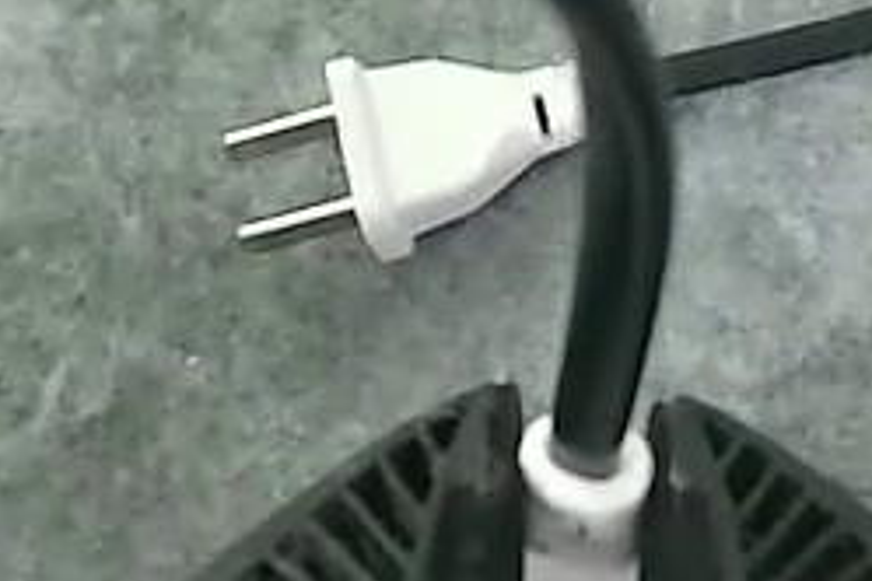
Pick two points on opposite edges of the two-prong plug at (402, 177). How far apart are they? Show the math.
Actual span ≈ 2.6 cm
Opposite edges: (400, 257), (406, 61)
Span in pixels = √((406 − 400)² + (257 − 61)²) = 196 px
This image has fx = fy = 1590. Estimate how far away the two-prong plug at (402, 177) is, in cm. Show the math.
Distance from the camera = focal length × actual span ÷ span in pixels = 1590 × 2.6 ÷ 196 = 21.1 cm
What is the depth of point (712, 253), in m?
0.21
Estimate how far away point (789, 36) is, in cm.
21.9
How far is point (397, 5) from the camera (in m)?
0.23
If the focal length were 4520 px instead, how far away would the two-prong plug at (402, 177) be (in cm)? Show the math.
Distance from the camera = focal length × actual span ÷ span in pixels = 4520 × 2.6 ÷ 196 = 60.0 cm
